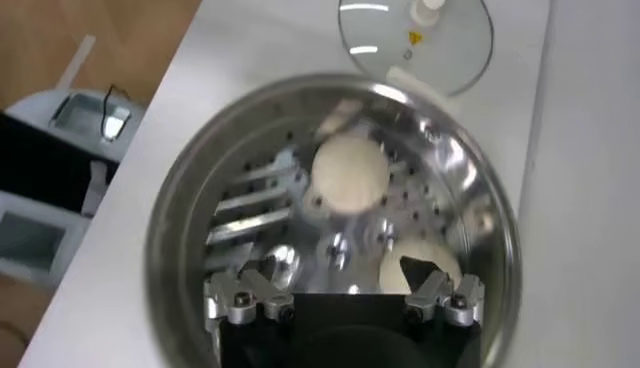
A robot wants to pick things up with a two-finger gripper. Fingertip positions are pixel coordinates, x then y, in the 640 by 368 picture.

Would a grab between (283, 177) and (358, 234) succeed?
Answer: No

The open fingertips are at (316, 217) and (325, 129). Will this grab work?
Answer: No

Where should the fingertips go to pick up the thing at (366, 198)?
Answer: [[312, 147], [384, 205]]

